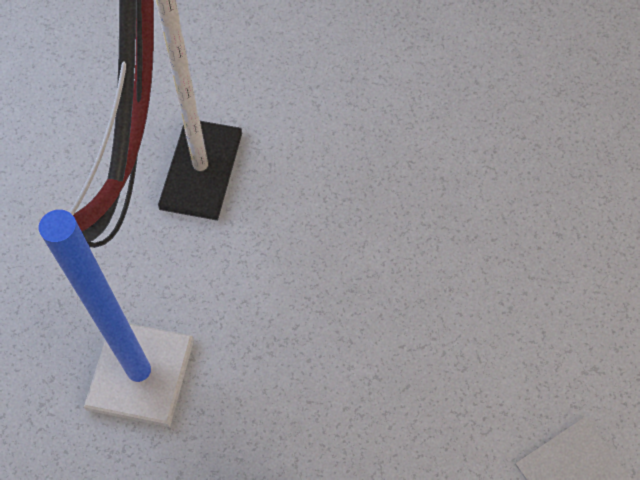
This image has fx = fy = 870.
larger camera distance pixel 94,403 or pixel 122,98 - pixel 94,403
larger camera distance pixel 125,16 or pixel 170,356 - pixel 170,356
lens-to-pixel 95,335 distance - 807 millimetres
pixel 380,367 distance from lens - 797 millimetres
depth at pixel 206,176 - 867 millimetres
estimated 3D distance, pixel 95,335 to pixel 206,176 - 190 millimetres
